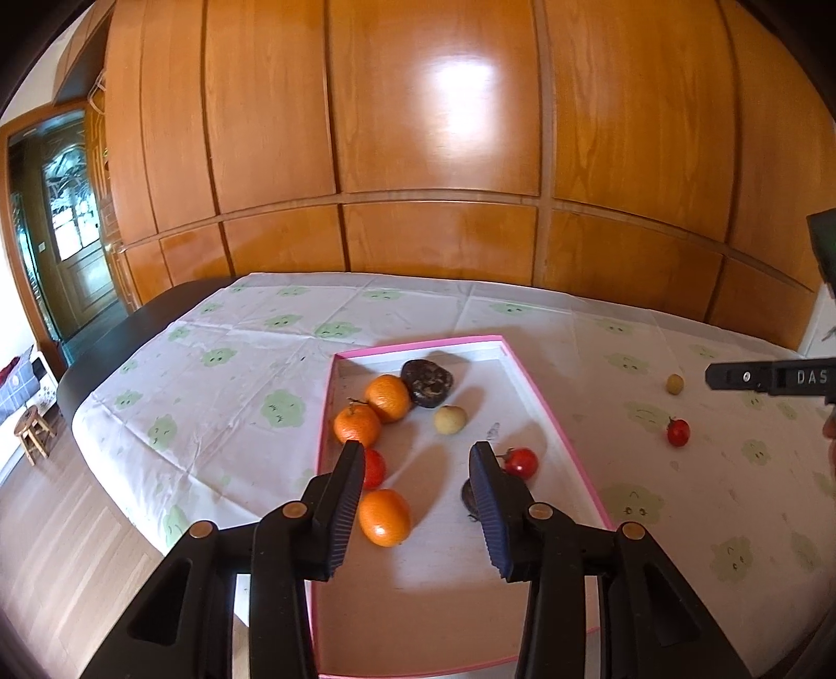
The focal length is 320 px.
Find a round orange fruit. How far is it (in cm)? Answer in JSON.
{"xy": [384, 517], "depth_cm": 18.4}
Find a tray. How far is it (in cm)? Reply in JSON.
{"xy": [425, 607], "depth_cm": 15.8}
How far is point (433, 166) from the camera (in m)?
0.48
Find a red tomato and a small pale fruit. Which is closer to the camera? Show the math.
Red tomato: pixel (375, 465), depth ≈ 23.0 cm
Small pale fruit: pixel (451, 418), depth ≈ 26.4 cm
Compare the depths: 23.0 < 26.4
Closer to the camera: red tomato
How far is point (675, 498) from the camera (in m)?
0.20
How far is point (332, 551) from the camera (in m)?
0.07
